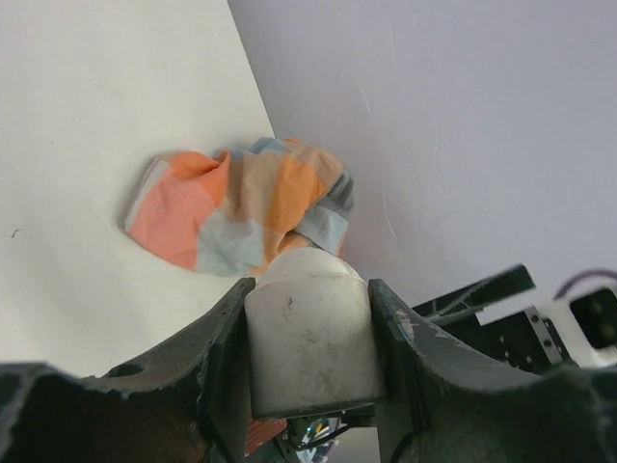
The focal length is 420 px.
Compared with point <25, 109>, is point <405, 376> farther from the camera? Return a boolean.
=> False
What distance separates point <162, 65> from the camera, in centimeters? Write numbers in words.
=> Fifty-four centimetres
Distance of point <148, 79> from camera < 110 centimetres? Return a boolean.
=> True
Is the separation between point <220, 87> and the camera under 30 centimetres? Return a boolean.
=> False
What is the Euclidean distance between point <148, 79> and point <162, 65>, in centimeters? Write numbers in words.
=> Four centimetres
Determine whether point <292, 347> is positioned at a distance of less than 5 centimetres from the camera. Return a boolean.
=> False
